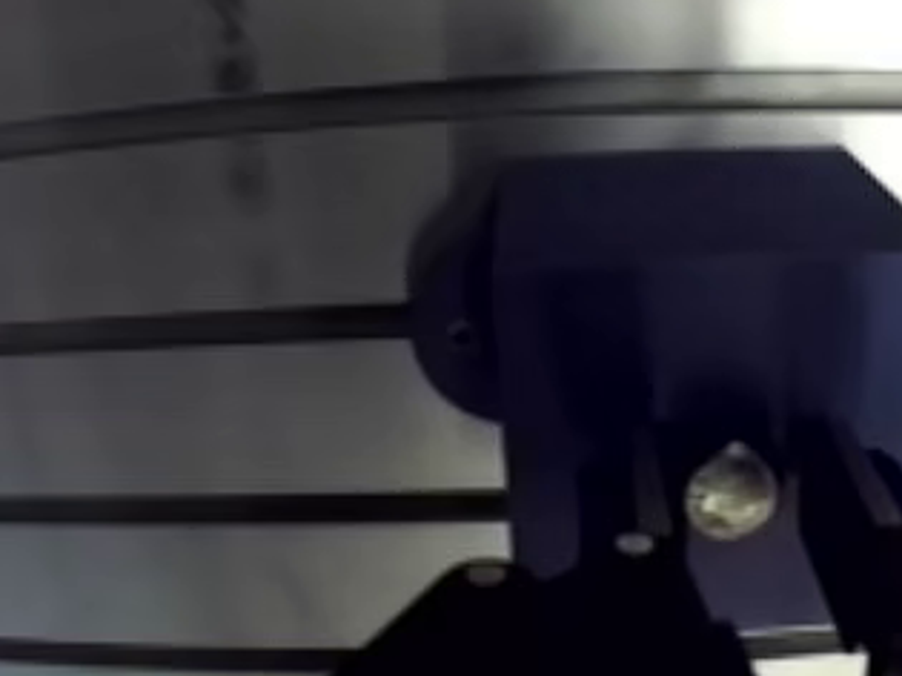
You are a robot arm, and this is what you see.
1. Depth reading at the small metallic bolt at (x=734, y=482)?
18 centimeters
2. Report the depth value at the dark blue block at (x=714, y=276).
17 centimeters
